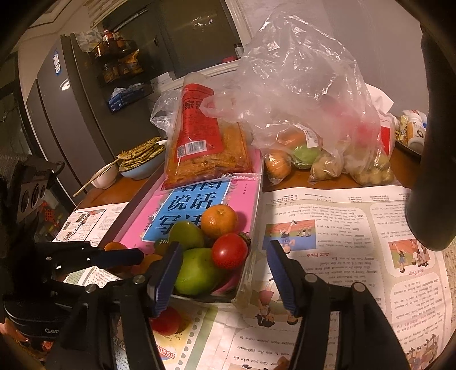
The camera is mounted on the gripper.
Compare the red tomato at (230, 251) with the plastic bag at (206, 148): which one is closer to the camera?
red tomato
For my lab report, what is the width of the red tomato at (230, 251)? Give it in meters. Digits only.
0.031
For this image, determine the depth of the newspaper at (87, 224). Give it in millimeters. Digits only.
356
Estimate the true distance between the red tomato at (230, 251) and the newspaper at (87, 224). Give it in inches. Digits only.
17.1
